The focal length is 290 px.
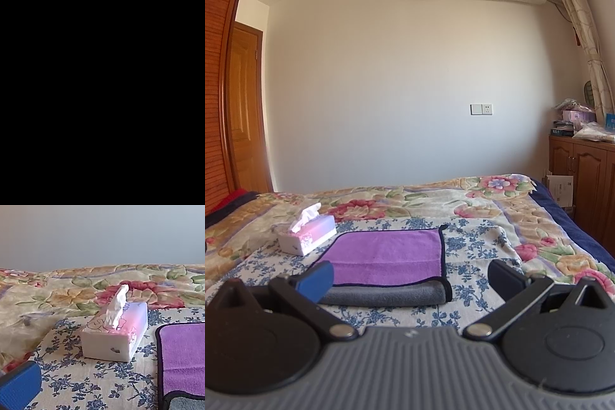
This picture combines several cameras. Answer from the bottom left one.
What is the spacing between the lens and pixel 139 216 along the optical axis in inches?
67.51

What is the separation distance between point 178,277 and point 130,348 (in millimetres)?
551

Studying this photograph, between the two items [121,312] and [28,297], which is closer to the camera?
[121,312]

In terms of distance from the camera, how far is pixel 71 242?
1.84 m

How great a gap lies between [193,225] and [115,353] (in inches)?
56.53

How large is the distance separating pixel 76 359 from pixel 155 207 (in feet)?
4.62

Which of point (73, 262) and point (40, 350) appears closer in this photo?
point (40, 350)

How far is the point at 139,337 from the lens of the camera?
1.766 ft

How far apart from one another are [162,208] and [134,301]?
1.06 meters

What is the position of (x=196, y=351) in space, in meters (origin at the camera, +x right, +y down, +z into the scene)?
(0.166, 0.078, 0.490)

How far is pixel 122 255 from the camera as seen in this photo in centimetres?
182.8

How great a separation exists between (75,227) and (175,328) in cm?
137.1

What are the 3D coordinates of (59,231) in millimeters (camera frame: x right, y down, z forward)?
(-283, -486, 1822)

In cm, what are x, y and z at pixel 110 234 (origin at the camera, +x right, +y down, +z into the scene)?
(4.4, -45.8, 178.3)

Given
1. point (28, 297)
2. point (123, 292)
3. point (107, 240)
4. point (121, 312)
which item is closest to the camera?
point (121, 312)

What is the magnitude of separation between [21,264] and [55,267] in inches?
9.75

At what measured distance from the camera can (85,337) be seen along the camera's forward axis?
50.0 centimetres

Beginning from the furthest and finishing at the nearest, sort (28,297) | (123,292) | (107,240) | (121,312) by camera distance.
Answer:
(107,240)
(28,297)
(123,292)
(121,312)

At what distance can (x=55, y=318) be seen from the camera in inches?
28.71

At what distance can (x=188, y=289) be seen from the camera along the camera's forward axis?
2.869ft

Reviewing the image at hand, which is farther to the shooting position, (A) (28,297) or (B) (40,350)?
(A) (28,297)

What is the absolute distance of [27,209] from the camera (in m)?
1.79

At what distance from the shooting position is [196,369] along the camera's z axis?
43.3cm
